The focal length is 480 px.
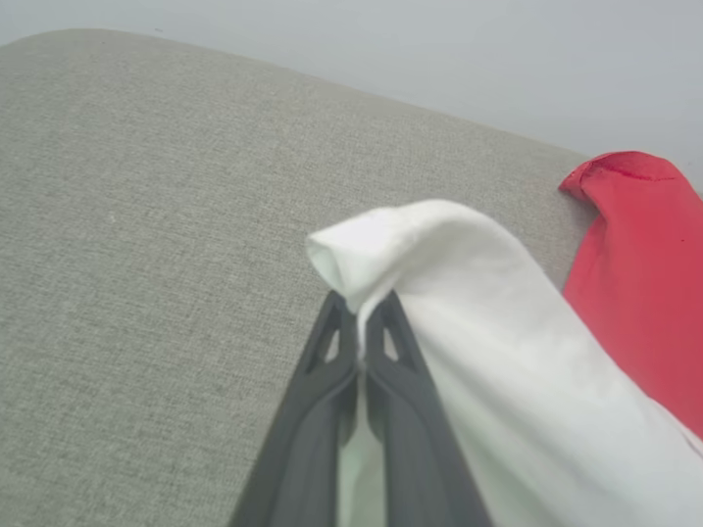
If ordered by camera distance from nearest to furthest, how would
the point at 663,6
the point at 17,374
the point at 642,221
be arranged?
the point at 17,374, the point at 642,221, the point at 663,6

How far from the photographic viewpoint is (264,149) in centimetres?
30.6

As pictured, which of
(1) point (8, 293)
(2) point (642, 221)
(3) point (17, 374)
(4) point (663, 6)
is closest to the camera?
(3) point (17, 374)

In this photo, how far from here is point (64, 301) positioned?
0.665 feet

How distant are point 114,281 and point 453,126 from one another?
29.0 centimetres

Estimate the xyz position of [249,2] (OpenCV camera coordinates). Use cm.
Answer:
(-11.8, -30.1, 55.6)

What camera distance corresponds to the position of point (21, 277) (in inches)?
8.16

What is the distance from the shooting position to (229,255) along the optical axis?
0.23 meters

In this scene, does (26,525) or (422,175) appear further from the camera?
(422,175)

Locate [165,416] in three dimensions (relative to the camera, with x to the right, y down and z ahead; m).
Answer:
(-0.068, 0.056, 0.177)

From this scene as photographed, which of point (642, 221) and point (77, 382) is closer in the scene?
point (77, 382)

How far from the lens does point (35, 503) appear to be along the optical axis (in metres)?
0.15

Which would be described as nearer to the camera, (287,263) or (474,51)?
(287,263)

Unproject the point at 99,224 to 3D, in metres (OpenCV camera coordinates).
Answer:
(-0.120, -0.019, 0.235)

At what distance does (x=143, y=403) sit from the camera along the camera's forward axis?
0.18 metres

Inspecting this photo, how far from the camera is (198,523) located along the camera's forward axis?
0.515 ft

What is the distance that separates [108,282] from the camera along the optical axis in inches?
8.36

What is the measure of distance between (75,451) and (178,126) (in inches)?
8.30

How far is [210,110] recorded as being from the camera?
1.101 ft

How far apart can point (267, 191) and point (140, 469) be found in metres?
0.16

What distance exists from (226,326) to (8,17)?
676 mm

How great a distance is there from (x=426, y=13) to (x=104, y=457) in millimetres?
521

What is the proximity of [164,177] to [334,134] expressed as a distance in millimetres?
123
